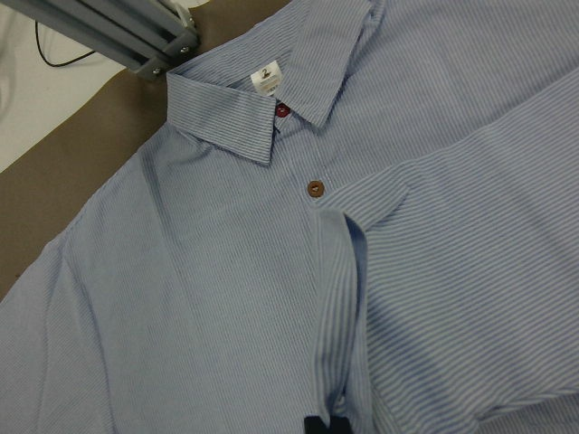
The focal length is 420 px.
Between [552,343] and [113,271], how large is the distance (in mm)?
355

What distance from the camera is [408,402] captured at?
21.6 centimetres

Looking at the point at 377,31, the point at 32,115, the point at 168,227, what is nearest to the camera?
the point at 377,31

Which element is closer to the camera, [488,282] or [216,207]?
[488,282]

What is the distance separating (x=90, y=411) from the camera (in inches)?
15.69

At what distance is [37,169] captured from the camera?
1.452ft

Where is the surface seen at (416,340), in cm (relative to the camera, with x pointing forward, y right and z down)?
(23.0, 6.9, 6.9)

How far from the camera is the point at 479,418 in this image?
0.722 ft

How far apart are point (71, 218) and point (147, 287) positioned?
116mm

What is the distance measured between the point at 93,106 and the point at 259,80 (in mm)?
183

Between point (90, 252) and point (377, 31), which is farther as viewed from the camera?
point (90, 252)

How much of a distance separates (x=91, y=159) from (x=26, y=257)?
0.436 feet

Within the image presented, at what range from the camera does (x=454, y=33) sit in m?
0.293

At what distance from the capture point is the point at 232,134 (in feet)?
1.156

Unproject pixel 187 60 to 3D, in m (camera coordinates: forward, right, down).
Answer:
(0.374, -0.092, -0.139)

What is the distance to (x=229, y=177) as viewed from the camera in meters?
0.356

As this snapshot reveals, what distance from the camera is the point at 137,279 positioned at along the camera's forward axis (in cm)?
38.6

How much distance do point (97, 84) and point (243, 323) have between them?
1.335 ft

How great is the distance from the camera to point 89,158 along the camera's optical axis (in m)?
0.416

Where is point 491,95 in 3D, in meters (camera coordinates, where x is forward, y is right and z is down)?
(0.280, 0.135, -0.081)

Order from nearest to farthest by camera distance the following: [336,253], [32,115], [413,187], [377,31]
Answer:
[336,253], [413,187], [377,31], [32,115]

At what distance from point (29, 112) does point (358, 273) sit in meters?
0.613

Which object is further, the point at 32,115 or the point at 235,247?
the point at 32,115
